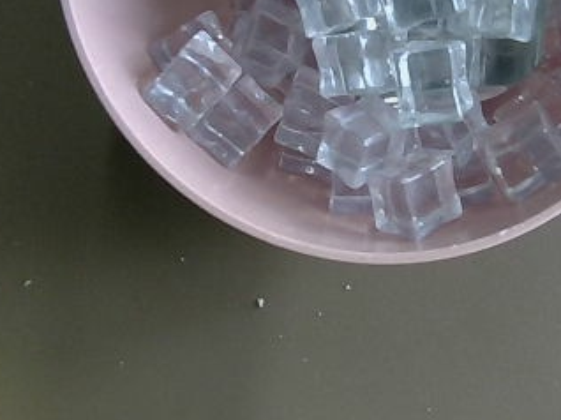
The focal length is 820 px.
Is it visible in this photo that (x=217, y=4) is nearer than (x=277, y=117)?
No

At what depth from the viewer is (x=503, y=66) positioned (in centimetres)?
25.9

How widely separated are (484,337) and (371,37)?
0.486 feet

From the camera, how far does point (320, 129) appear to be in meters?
0.284

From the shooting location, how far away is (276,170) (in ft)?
1.016

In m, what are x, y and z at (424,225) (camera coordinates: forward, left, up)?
(0.265, -0.047, -0.005)

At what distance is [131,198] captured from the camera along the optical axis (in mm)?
354

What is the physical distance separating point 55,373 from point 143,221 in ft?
0.245

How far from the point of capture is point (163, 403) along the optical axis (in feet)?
1.166

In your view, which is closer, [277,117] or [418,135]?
[418,135]

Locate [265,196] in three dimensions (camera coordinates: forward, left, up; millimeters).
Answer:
(289, 5, 5)

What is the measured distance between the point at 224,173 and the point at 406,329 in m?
0.112

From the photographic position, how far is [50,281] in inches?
14.13

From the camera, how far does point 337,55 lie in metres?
0.261

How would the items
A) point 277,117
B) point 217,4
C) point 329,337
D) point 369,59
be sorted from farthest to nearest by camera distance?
point 329,337 > point 217,4 > point 277,117 > point 369,59

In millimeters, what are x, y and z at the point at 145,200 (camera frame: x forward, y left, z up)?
(354, 57, 4)

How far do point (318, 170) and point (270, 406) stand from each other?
0.110m

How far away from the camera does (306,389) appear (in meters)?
0.349

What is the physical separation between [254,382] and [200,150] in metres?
0.114

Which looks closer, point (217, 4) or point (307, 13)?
point (307, 13)

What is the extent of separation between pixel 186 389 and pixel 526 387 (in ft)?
0.476

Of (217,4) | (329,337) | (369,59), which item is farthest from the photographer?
(329,337)

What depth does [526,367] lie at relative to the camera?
33.9 centimetres
